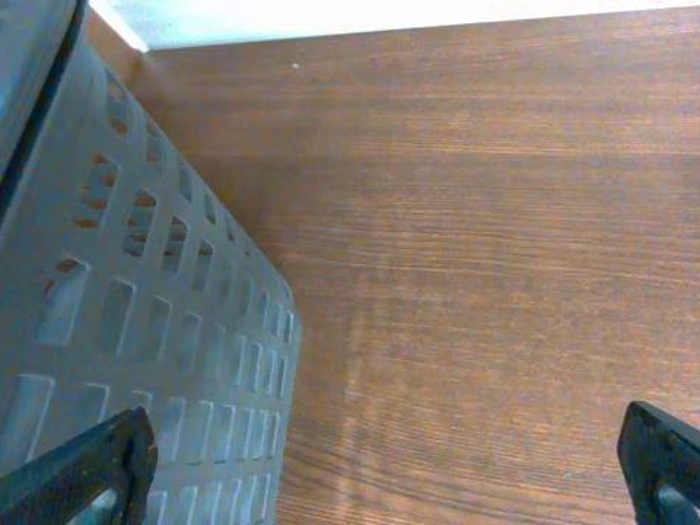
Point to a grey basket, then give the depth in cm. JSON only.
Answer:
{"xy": [69, 323], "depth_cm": 14.7}

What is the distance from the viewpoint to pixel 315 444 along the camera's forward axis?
35.0cm

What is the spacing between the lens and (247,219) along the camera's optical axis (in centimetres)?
44.7

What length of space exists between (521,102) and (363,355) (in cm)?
25.2

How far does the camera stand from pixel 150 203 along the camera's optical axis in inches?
7.60

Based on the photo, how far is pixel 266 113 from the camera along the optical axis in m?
0.489

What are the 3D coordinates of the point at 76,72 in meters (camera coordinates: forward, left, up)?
(0.134, 0.074, 0.052)

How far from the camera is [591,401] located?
0.977 ft

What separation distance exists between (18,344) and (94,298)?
0.098ft

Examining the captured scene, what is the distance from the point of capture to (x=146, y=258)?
7.28 inches

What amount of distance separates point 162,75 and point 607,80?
1.553ft

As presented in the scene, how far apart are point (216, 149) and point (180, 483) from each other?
358mm

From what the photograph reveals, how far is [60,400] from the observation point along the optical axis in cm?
14.5

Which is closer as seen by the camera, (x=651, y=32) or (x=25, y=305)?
(x=25, y=305)

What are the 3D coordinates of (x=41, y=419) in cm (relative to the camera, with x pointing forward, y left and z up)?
(13.8, 8.5, -4.3)

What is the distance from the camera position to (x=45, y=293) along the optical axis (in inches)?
5.43

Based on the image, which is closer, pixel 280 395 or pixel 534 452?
pixel 534 452

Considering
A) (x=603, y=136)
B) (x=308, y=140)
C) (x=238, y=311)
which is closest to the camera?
(x=238, y=311)
